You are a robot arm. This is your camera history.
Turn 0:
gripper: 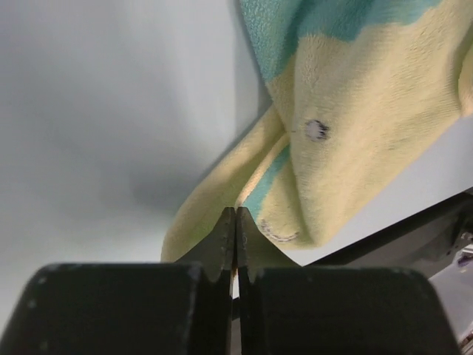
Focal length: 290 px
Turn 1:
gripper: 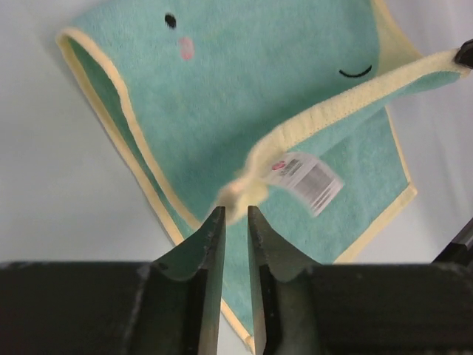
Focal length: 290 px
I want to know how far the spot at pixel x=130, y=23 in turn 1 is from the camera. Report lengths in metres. 0.169 m
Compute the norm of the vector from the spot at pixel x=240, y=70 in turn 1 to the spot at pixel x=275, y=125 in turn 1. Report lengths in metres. 0.049 m
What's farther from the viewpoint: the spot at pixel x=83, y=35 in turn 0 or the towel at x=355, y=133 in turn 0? The towel at x=355, y=133 in turn 0
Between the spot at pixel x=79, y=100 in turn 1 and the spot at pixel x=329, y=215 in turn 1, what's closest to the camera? The spot at pixel x=79, y=100 in turn 1
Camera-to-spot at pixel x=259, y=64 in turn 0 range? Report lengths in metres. 0.140 m
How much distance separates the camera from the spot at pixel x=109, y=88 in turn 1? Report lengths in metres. 0.174 m
